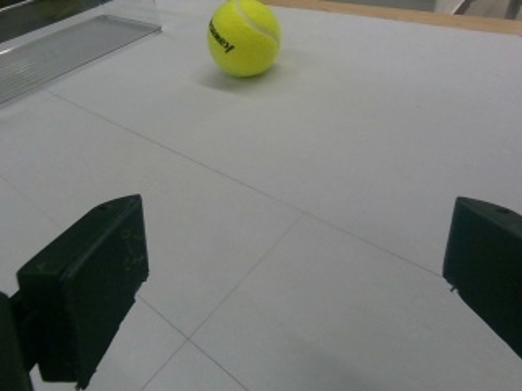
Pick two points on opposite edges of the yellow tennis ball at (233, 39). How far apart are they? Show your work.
Real span ≈ 6.5 cm
Opposite edges: (207, 39), (281, 39)
Span in pixels = 281 - 207 = 74 px
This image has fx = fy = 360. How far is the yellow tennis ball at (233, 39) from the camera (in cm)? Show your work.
Depth = focal length × real span / span in pixels = 360 × 6.5 / 74 = 31.6 cm
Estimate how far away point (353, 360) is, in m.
0.147
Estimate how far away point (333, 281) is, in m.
0.175
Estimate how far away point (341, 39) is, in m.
0.381
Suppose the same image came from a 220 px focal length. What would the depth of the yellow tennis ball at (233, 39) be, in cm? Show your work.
Depth = focal length × real span / span in pixels = 220 × 6.5 / 74 = 19.3 cm
